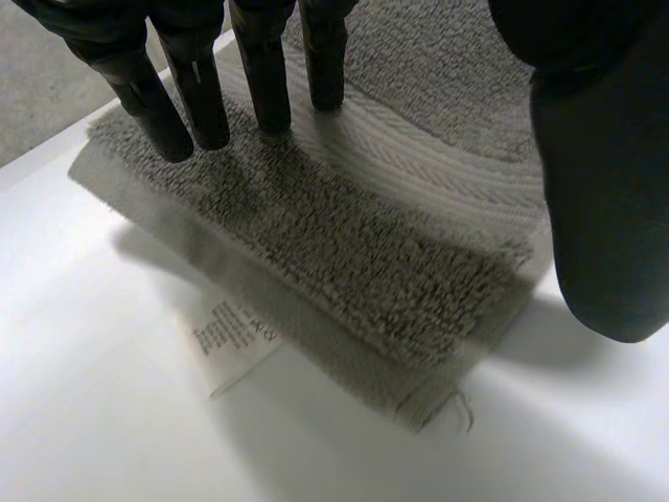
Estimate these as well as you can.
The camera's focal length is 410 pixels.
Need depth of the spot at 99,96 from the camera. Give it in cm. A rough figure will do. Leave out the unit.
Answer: 59
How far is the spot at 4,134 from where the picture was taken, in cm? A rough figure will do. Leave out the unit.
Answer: 54
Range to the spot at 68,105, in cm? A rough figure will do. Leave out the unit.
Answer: 57
